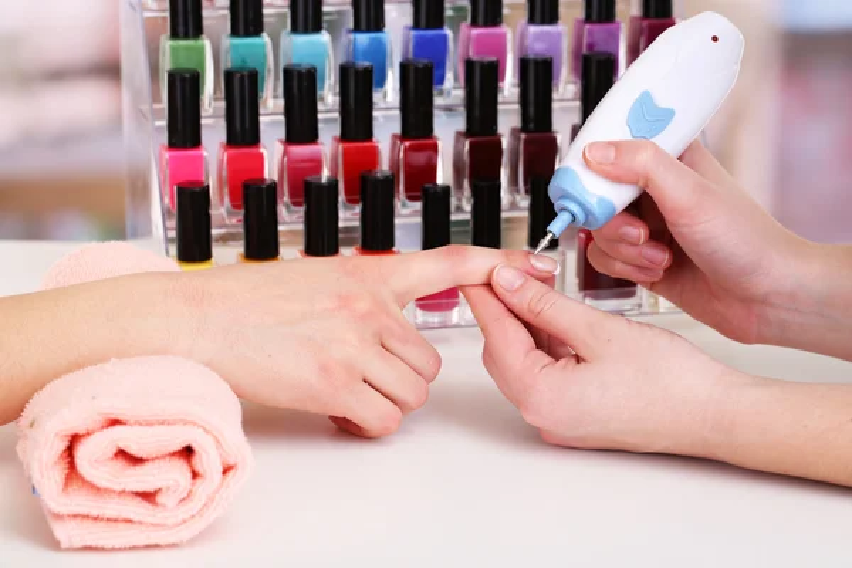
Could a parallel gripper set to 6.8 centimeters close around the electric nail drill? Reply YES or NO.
YES
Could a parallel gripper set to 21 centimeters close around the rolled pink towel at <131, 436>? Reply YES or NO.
YES
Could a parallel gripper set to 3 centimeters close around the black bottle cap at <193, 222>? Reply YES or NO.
YES
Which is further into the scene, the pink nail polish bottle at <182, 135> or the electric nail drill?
The pink nail polish bottle, I'd say.
